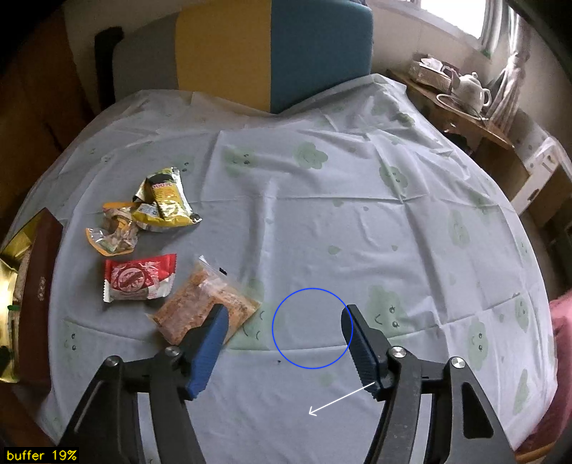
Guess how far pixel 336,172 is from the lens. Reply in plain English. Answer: The image puts pixel 336,172 at a depth of 27.8 cm.
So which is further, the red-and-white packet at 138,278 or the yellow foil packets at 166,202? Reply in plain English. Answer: Ranking the red-and-white packet at 138,278 and the yellow foil packets at 166,202 by depth, the farther comes out as the yellow foil packets.
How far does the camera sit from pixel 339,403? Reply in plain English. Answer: From the viewpoint of this photo, pixel 339,403 is 14.2 cm away.
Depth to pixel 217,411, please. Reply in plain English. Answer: The distance between the lens and pixel 217,411 is 13.6 cm.
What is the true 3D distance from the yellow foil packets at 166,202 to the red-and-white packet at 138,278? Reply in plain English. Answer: As the crow flies, the yellow foil packets at 166,202 to the red-and-white packet at 138,278 is 8.8 cm.
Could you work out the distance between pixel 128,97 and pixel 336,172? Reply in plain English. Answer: A straight line from pixel 128,97 to pixel 336,172 would be 97.9 cm long.
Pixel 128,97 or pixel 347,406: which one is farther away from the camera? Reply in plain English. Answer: Between pixel 347,406 and pixel 128,97, the one that lies farther from the camera is pixel 128,97.
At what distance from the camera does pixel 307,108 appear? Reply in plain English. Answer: The distance between the lens and pixel 307,108 is 65.5 cm.
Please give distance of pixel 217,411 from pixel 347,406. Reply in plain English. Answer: A straight line from pixel 217,411 to pixel 347,406 would be 10.5 cm long.
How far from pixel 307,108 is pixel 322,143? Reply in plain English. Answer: The direct distance between pixel 322,143 and pixel 307,108 works out to 48.0 cm.
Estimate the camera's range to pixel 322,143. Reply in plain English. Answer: From the viewpoint of this photo, pixel 322,143 is 31.2 cm away.
